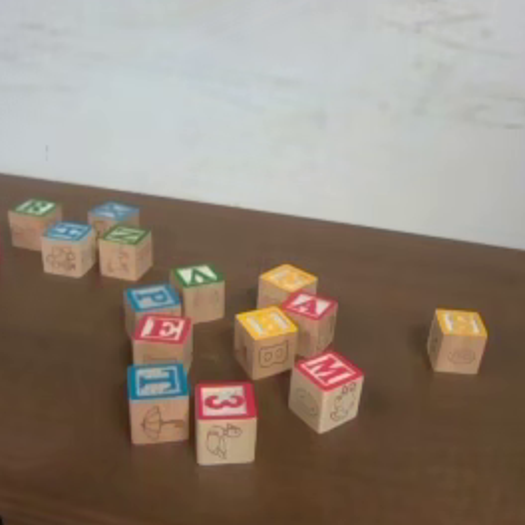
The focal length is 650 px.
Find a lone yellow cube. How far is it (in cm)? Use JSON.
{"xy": [456, 339], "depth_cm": 41.8}
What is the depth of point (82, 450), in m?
0.336
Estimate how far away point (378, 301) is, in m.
0.503
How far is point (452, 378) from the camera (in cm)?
42.4
